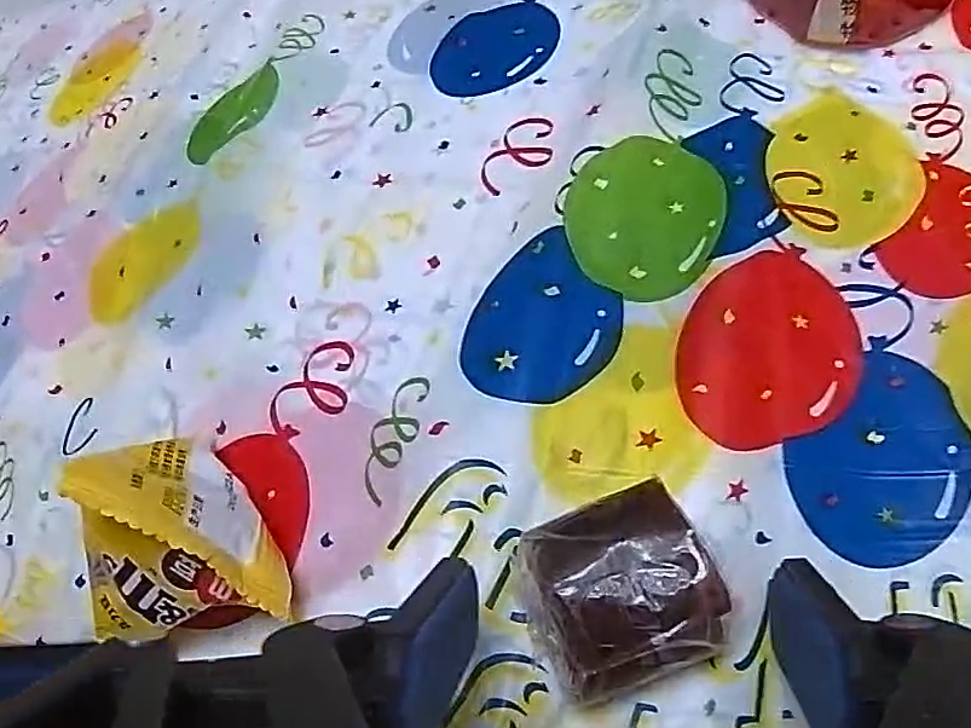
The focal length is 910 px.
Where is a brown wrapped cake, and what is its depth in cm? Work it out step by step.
Position in the image: (629, 600)
Opposite edges: (537, 628), (710, 555)
Size in pixels = sqrt((710 - 537)^2 + (628 - 555)^2) = 188 px
Physical size ≈ 3.3 cm
Depth = focal length * physical size / size in pixels = 910 * 3.3 / 188 = 16.0 cm
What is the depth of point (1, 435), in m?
0.222
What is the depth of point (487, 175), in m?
0.248
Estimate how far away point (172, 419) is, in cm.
21.6
